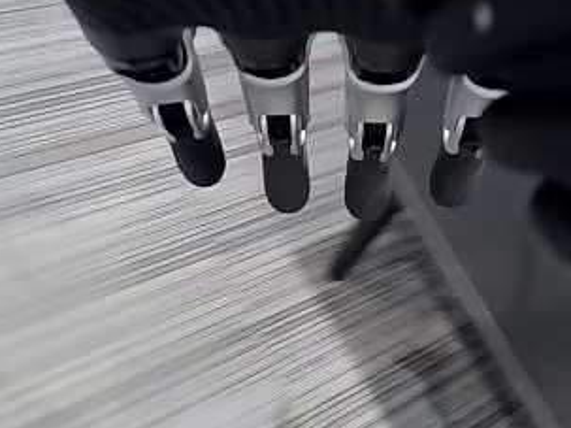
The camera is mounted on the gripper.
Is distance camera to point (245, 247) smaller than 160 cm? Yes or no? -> yes
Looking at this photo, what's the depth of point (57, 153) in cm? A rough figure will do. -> approx. 68 cm
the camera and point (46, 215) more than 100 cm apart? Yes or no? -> no
